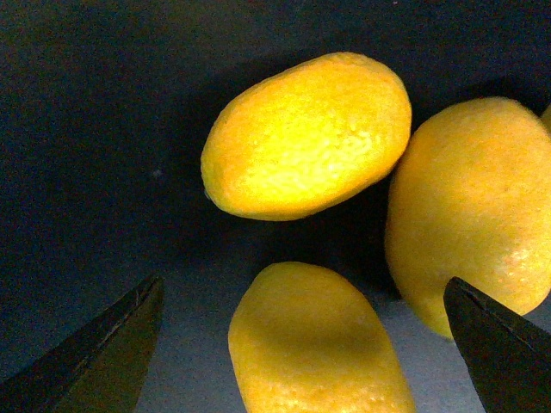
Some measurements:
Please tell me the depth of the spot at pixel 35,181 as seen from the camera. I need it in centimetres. 15.5 centimetres
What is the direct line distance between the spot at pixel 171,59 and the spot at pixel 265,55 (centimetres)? 4.3 centimetres
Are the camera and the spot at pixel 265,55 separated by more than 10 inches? no
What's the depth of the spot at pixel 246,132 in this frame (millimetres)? 107 millimetres
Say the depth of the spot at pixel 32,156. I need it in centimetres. 15.6 centimetres
